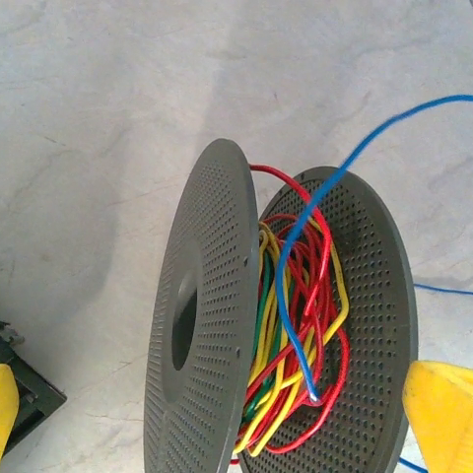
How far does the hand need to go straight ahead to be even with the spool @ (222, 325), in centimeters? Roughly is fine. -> The spool @ (222, 325) is 5 centimeters ahead.
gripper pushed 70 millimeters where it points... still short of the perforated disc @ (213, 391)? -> nope
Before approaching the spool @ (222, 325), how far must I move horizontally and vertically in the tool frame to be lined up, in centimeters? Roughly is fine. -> Move 1 centimeter right and 2 centimeters down.
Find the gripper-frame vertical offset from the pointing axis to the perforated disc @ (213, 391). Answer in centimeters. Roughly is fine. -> The gripper should go 4 centimeters down.
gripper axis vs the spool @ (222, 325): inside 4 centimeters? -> yep
